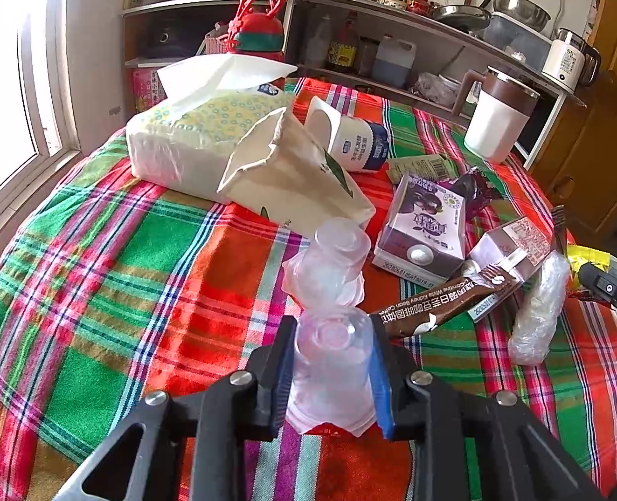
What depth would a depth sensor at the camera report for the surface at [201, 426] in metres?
0.056
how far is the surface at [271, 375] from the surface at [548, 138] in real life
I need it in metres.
1.341
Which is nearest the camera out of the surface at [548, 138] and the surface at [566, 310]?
surface at [566, 310]
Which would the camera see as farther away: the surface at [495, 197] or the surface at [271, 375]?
surface at [495, 197]
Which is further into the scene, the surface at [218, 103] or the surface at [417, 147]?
surface at [417, 147]
